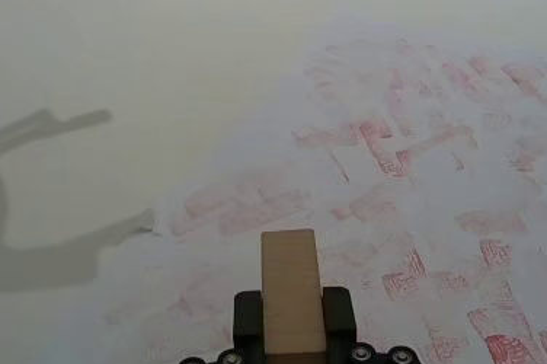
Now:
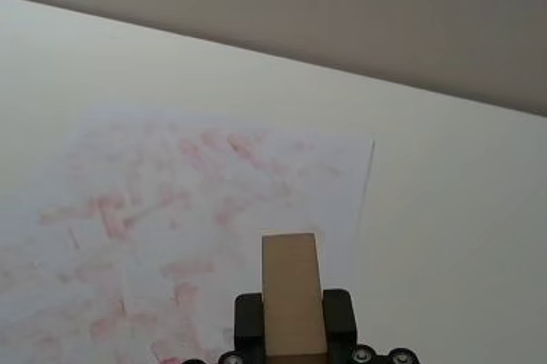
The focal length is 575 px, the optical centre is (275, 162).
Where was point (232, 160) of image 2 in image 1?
[513, 94]
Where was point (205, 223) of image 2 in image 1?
[499, 166]
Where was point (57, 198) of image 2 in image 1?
[310, 119]
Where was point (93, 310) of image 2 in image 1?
[383, 258]
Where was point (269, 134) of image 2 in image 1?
out of view
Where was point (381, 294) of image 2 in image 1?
out of view
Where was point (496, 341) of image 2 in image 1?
out of view
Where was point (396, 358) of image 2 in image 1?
on the gripper
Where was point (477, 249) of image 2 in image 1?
out of view
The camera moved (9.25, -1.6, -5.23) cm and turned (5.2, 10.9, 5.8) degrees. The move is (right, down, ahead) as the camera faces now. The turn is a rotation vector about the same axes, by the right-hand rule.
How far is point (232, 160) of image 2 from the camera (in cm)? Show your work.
Same point in image 1: (513, 94)
Lens distortion: small
Without the rotation = (513, 94) rotated by (-5.2, -10.9, -5.8) degrees = (387, 132)
Shift in x = 387 − 232 = 155 px
Pixels from centre = 387 − 275 = 112 px
Depth = (focal length × move right − pixels from centre × move ahead) / shift = (575 × 9.25 − 112 × (-5.23)) / 155 = (5318.75 − (-585.76)) / 155 = 5904.51 / 155 = 38.1 cm
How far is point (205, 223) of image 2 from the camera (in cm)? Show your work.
Same point in image 1: (499, 166)
Lens distortion: small
Without the rotation = (499, 166) rotated by (-5.2, -10.9, -5.8) degrees = (383, 201)
Shift in x = 383 − 205 = 178 px
Pixels from centre = 383 − 275 = 108 px
Depth = (focal length × move right − pixels from centre × move ahead) / shift = (575 × 9.25 − 108 × (-5.23)) / 178 = (5318.75 − (-564.84)) / 178 = 5883.59 / 178 = 33.1 cm
